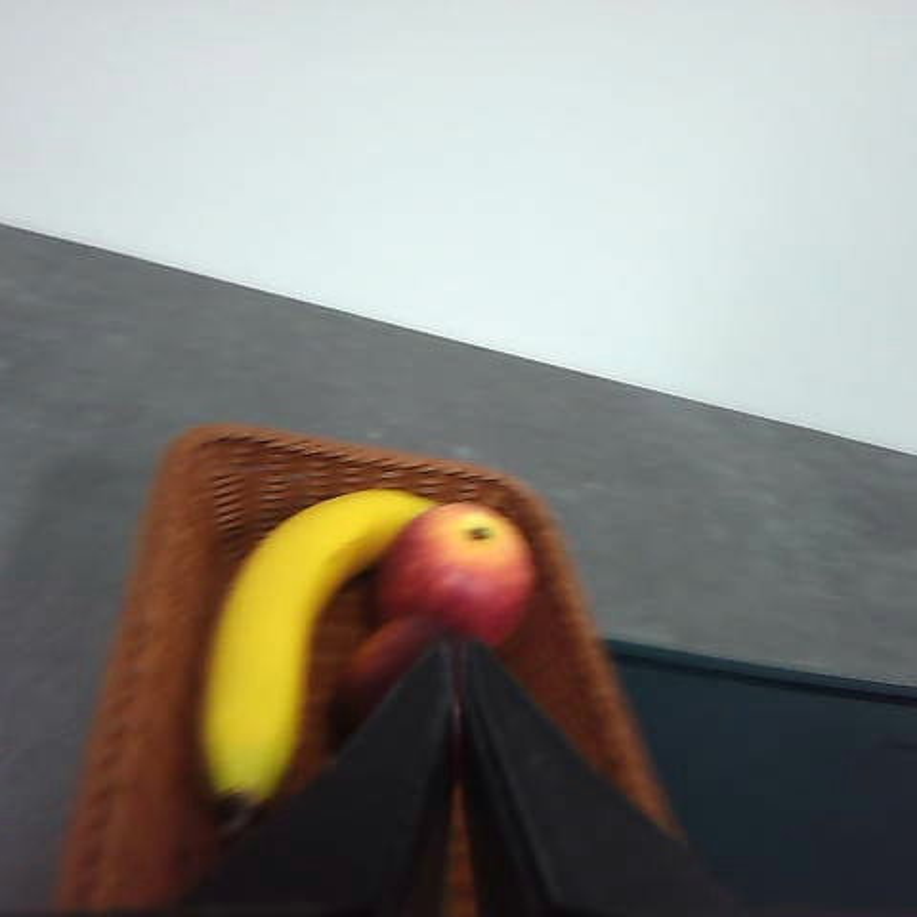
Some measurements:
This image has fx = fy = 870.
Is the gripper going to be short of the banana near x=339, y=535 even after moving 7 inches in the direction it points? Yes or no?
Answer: Yes.
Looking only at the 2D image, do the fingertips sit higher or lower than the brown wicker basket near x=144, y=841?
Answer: Higher.
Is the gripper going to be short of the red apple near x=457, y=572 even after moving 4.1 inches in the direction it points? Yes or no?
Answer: Yes.
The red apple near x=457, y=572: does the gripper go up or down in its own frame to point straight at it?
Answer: Down.
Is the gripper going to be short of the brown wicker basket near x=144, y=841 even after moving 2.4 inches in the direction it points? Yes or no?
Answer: Yes.
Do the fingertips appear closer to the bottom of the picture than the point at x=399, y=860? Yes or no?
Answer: No.
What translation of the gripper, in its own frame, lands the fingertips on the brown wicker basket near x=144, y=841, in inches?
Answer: 3.7 inches left; 5.0 inches down; 3.9 inches forward.
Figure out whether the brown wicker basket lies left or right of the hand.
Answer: Left.
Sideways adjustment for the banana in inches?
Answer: 2.2 inches left.
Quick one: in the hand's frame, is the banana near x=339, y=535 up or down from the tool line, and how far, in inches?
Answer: 4.0 inches down.
